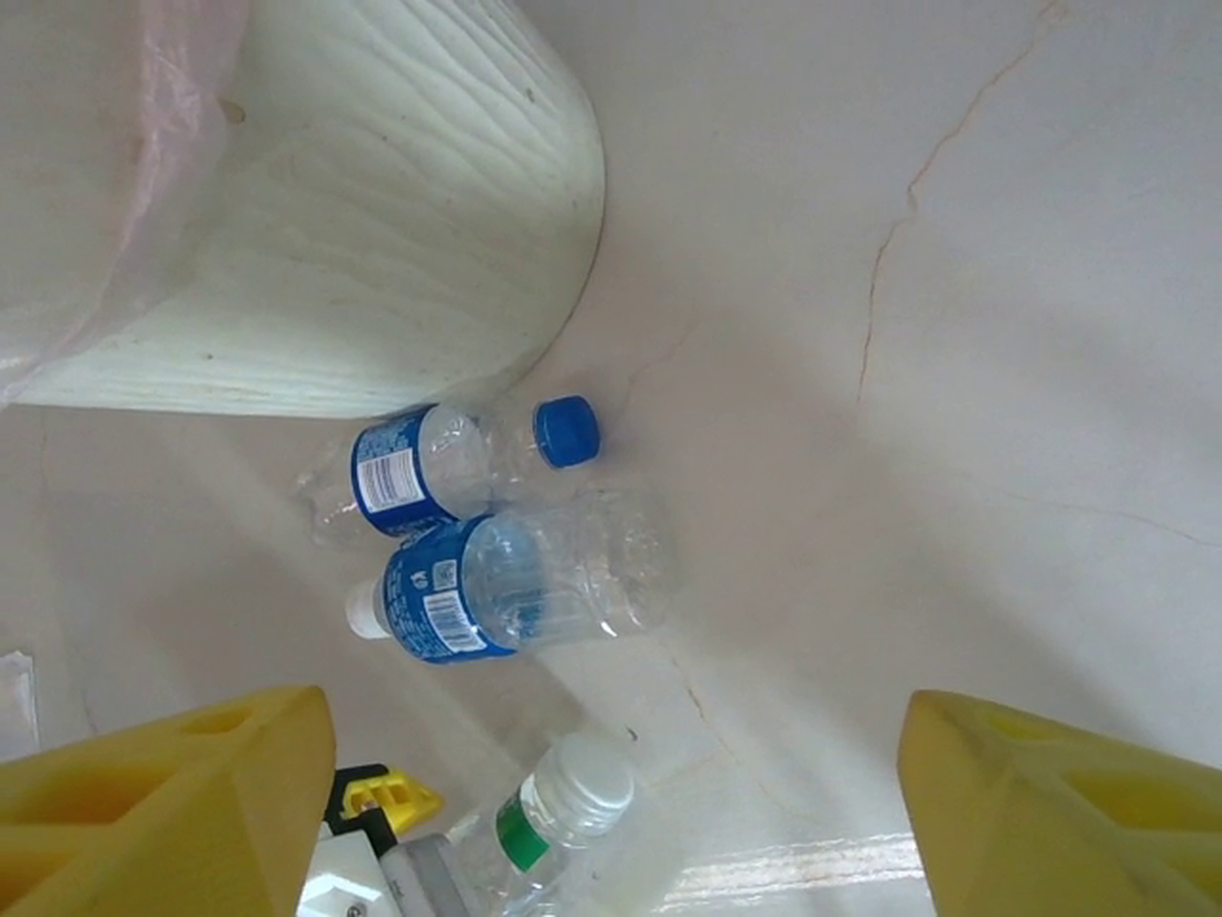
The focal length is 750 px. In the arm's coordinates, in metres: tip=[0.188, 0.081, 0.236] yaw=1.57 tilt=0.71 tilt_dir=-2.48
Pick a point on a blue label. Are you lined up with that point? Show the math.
Blue label: pixel (430, 619)
Spot straight below the gripper: (883, 585)
Error right in the picture ≈ -0.174 m
Error up in the picture ≈ -0.018 m
Picture right, in the arm's axes = (cos(yaw), sin(yaw)) = (cos(1.57), sin(1.57)) = (0.001, 1.000)
Picture up, in the arm's axes = (-sin(yaw), cos(yaw)) = (-1.000, 0.001)
Move = error right · picture right + error up · picture up = -0.174 · (0.001, 1.000) + (-0.018) · (-1.000, 0.001) = (0.018, -0.174) m
Target = tip + move = (0.188, 0.081) + (0.018, -0.174) = (0.206, -0.093) m
Distance to move = √(0.018² + (-0.174)²) = 0.175 m
Lined up (within 0.02 m)? 0.175 ≥ 0.02, so no
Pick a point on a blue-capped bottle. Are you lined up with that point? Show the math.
Blue-capped bottle: pixel (451, 459)
Spot straight below the gripper: (883, 585)
Error right in the picture ≈ -0.174 m
Error up in the picture ≈ 0.051 m
Picture right, in the arm's axes = (cos(yaw), sin(yaw)) = (cos(1.57), sin(1.57)) = (0.001, 1.000)
Picture up, in the arm's axes = (-sin(yaw), cos(yaw)) = (-1.000, 0.001)
Move = error right · picture right + error up · picture up = -0.174 · (0.001, 1.000) + 0.051 · (-1.000, 0.001) = (-0.051, -0.174) m
Target = tip + move = (0.188, 0.081) + (-0.051, -0.174) = (0.137, -0.093) m
Distance to move = √((-0.051)² + (-0.174)²) = 0.181 m
Lined up (within 0.02 m)? 0.181 ≥ 0.02, so no
